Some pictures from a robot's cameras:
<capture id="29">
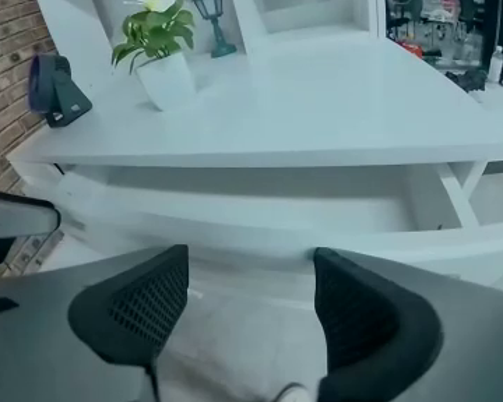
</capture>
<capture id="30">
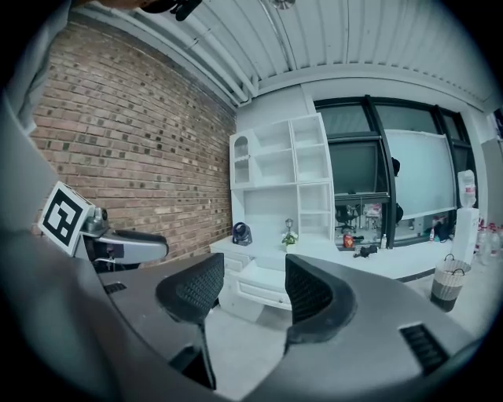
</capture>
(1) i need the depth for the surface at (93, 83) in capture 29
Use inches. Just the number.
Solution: 25.3
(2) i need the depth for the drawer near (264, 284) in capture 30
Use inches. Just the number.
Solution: 20.0
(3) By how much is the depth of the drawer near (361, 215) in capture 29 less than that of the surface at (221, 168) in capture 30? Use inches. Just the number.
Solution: 44.6
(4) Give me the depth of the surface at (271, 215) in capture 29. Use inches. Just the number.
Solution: 10.5
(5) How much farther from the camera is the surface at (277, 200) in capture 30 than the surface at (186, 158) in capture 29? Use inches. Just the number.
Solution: 48.0
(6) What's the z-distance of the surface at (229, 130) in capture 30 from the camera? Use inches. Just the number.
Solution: 60.6
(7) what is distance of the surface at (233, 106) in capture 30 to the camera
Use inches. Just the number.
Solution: 64.2
